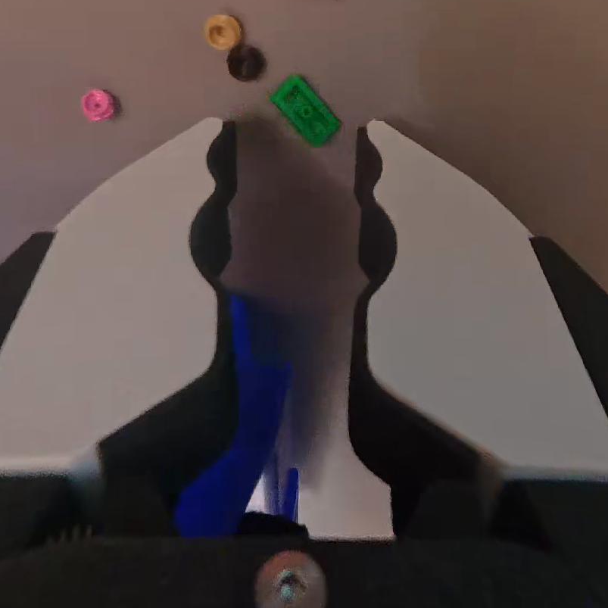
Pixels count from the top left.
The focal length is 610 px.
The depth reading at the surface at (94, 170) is 16.2 cm.
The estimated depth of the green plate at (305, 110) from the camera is 13.4 cm.
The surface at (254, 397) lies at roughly 17.3 cm from the camera.
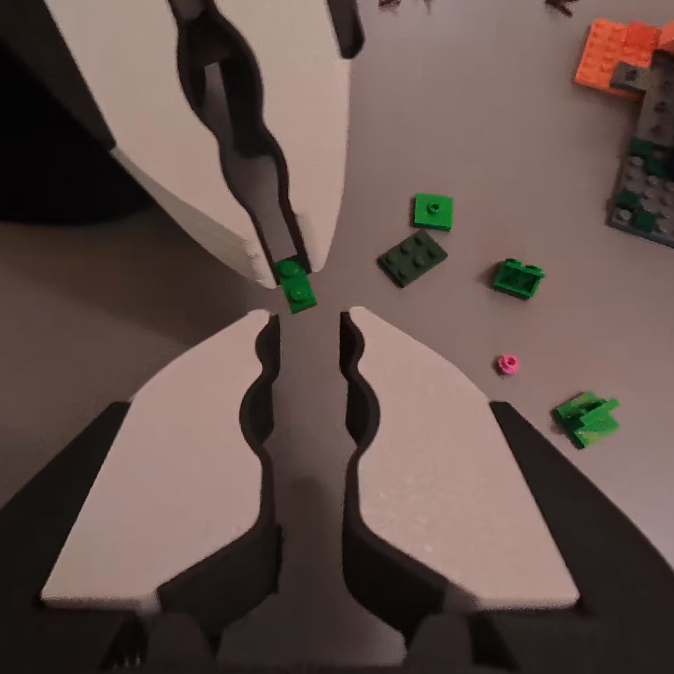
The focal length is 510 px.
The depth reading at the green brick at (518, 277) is 20.7 cm.
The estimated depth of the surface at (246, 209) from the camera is 13.6 cm.
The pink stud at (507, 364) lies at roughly 19.5 cm from the camera.
